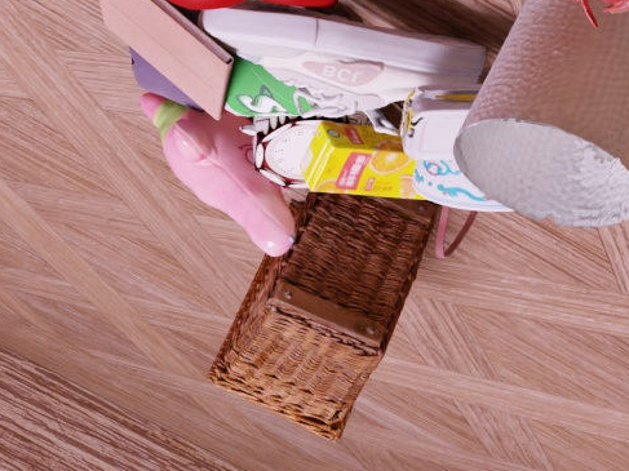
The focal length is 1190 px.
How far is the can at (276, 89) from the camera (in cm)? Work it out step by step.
Opposite edges: (224, 106), (346, 107)
True size ≈ 11.0 cm
Size in the image = √((346 − 224)² + (107 − 106)²) = 122 px
Distance = focal length × true size / size in the image = 1190 × 11.0 / 122 = 107.3 cm
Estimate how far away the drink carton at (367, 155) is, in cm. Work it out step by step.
Opposite edges: (303, 154), (414, 164)
True size ≈ 10.6 cm
Size in the image = √((414 − 303)² + (164 − 154)²) = 111 px
Distance = focal length × true size / size in the image = 1190 × 10.6 / 111 = 113.6 cm
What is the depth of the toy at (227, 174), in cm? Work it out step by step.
Opposite edges: (171, 101), (269, 256)
True size ≈ 19.1 cm
Size in the image = √((269 − 171)² + (256 − 101)²) = 183 px
Distance = focal length × true size / size in the image = 1190 × 19.1 / 183 = 124.2 cm
